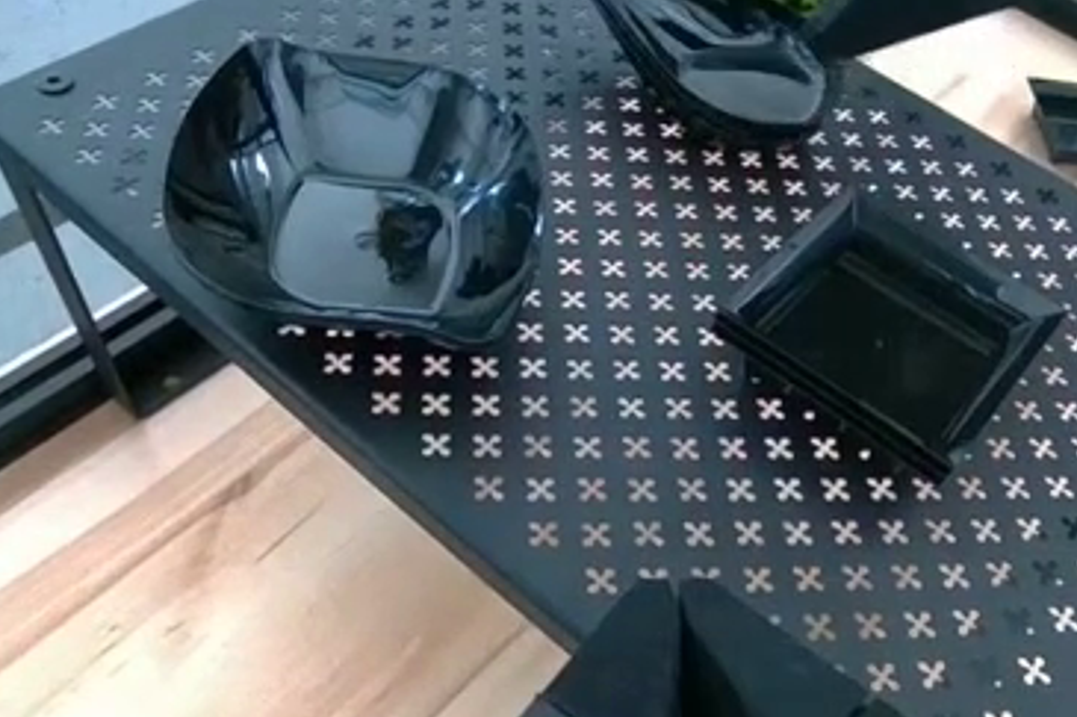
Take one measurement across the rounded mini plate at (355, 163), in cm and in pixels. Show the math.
Real size ≈ 8.5 cm
Edge pixels: (169, 159), (541, 224)
Apparent size = √((541 − 169)² + (224 − 159)²) = 378 px
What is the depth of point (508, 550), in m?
0.201
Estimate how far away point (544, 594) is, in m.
0.196
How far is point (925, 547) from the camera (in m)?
0.214
